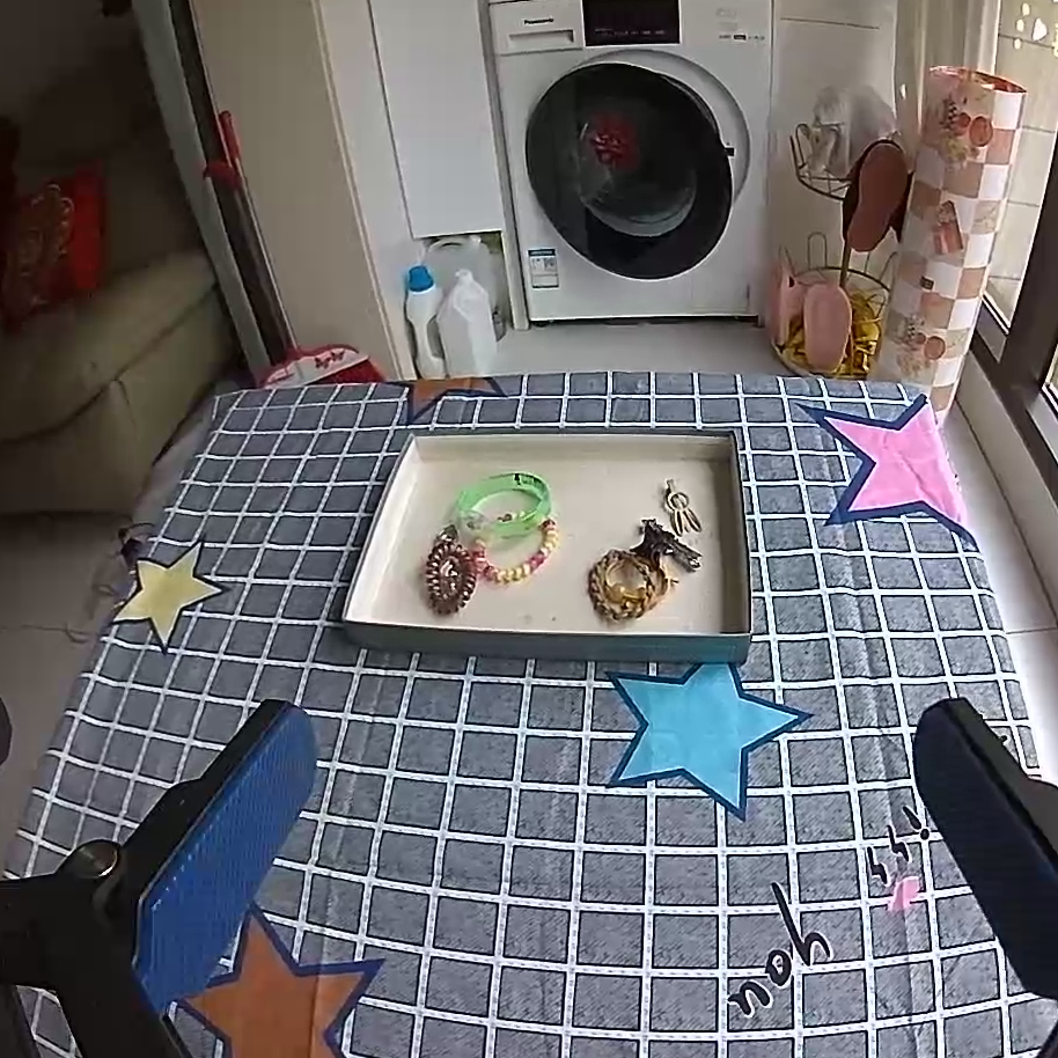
**Do you know how wide the shallow rectangular tray is? No need to be exact.**
30 cm

**What's the camera depth reading for the shallow rectangular tray? No need to be exact.**
61 cm

**How far does the blue star located at 698,725 lie from the point of view of this shot? No need to be exact.**
45 cm

